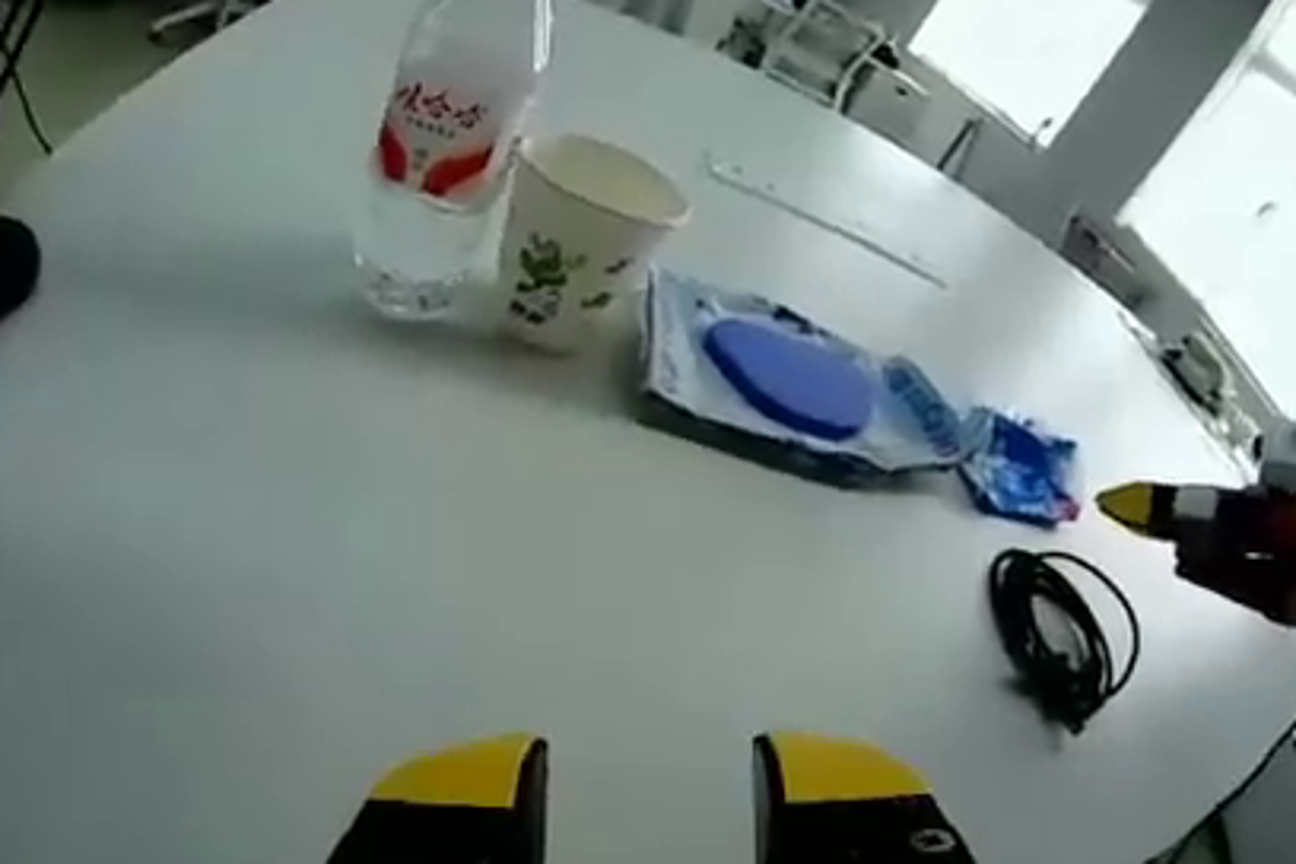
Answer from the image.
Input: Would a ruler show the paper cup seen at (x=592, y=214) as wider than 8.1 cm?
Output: no
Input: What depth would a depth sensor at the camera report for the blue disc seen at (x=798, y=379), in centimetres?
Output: 35.1
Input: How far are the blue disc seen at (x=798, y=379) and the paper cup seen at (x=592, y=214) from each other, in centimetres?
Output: 15.8
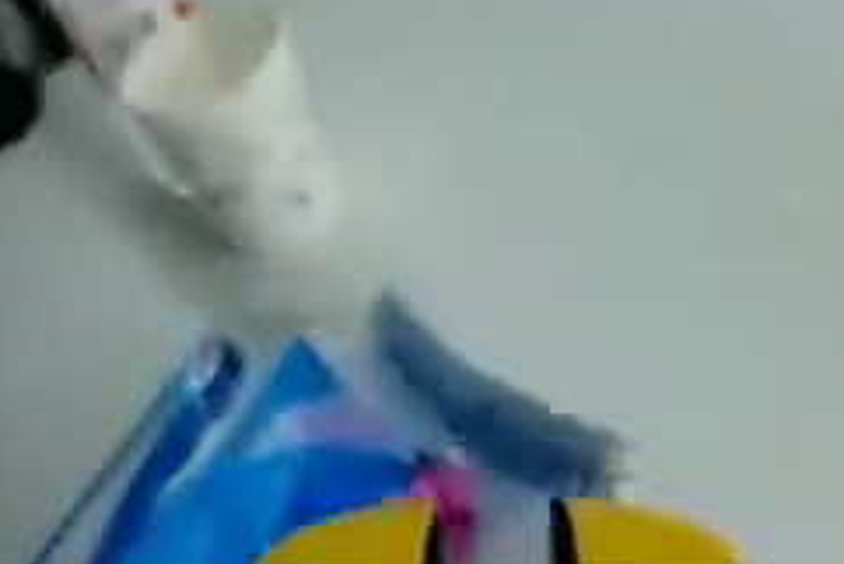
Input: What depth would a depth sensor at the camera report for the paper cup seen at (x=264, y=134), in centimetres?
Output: 24.7
